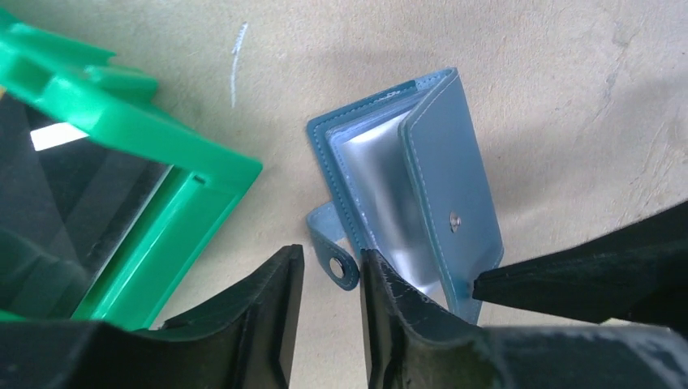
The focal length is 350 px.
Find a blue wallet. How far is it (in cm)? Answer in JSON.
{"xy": [416, 113], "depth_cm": 12.5}
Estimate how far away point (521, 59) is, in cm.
18.1
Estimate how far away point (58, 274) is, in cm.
14.0
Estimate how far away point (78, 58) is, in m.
0.088
